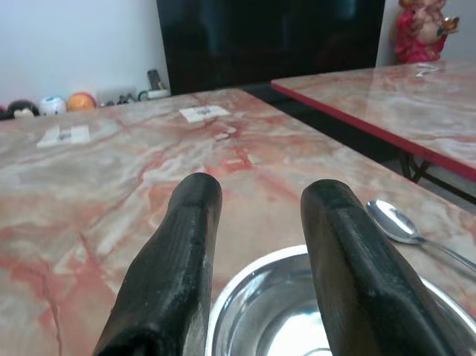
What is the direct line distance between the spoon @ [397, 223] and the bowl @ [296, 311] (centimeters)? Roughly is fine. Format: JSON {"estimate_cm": 15}
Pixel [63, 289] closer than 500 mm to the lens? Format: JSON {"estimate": true}
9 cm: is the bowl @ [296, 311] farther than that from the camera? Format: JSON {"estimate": true}
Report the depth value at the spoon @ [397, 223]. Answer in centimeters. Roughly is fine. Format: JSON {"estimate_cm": 29}
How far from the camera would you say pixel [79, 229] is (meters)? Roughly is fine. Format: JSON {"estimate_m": 0.33}
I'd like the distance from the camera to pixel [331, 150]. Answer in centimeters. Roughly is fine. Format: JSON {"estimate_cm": 47}
